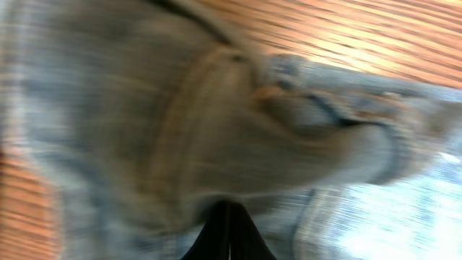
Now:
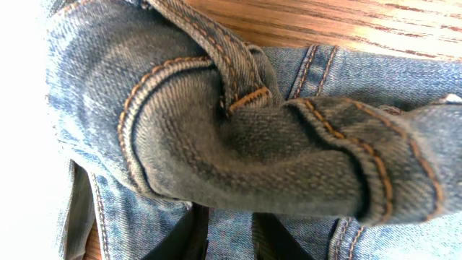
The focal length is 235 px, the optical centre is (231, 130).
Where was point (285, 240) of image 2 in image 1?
on the gripper
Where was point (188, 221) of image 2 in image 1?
on the gripper
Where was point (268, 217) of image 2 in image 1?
on the gripper
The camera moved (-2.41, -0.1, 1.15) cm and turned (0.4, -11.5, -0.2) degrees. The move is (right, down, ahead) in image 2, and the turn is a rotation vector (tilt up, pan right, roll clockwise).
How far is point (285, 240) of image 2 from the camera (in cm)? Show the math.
In image 1: it moves with the camera, so can't triangulate
Depth ≈ 6.3 cm
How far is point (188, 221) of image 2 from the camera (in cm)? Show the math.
In image 1: it moves with the camera, so can't triangulate
Depth ≈ 7.4 cm
